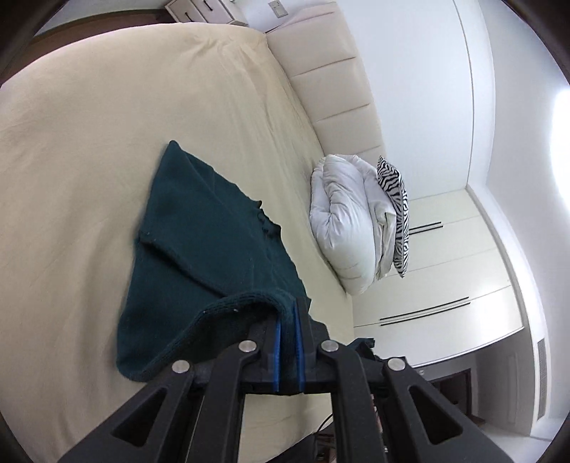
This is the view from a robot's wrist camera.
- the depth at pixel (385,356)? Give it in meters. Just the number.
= 1.68
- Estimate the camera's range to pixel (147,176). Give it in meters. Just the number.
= 0.20
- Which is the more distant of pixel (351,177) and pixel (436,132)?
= pixel (436,132)
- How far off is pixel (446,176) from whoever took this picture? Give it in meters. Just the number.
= 2.00
